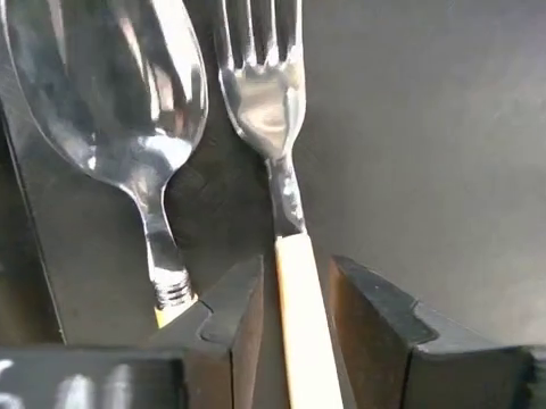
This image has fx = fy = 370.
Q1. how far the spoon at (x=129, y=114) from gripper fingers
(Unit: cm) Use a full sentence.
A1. The spoon at (x=129, y=114) sits 6.5 centimetres from the gripper's fingertips.

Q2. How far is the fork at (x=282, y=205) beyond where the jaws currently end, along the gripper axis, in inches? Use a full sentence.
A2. The along-axis distance from the fingertips to the fork at (x=282, y=205) works out to 0.5 inches.

